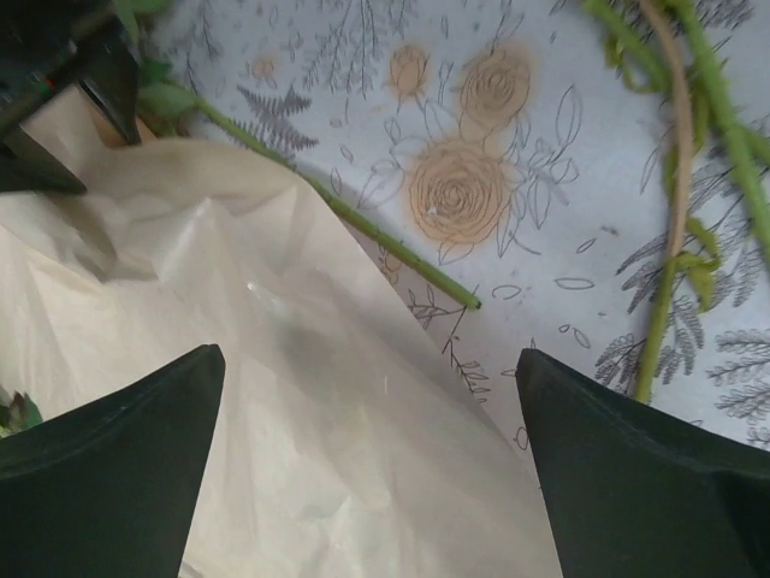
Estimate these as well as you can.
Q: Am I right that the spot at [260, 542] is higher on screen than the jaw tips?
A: No.
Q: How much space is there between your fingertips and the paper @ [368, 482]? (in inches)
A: Something like 4.0 in.
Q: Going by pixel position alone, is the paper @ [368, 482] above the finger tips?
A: No.
